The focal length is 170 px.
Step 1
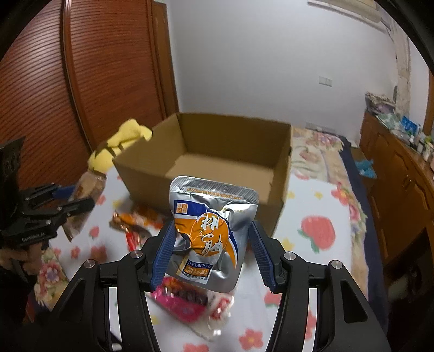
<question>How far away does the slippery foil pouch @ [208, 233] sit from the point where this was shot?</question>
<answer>10.8 centimeters.</answer>
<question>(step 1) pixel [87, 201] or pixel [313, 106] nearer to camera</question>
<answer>Pixel [87, 201].</answer>
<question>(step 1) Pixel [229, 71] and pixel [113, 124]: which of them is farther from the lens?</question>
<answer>Pixel [229, 71].</answer>
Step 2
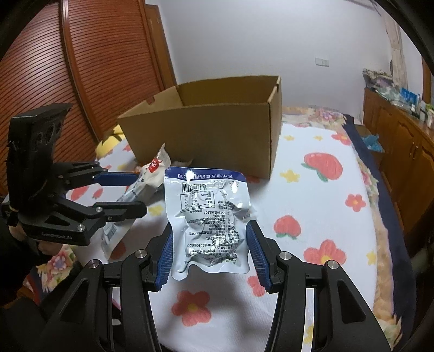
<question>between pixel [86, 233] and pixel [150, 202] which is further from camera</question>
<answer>Pixel [150, 202].</answer>
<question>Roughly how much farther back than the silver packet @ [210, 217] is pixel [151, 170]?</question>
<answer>5.0 centimeters.</answer>
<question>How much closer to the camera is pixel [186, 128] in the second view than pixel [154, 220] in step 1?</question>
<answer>4.8 centimeters.</answer>
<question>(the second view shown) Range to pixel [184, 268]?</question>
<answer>9.5 centimeters.</answer>
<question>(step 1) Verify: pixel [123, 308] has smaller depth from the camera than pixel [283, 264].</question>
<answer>Yes.</answer>
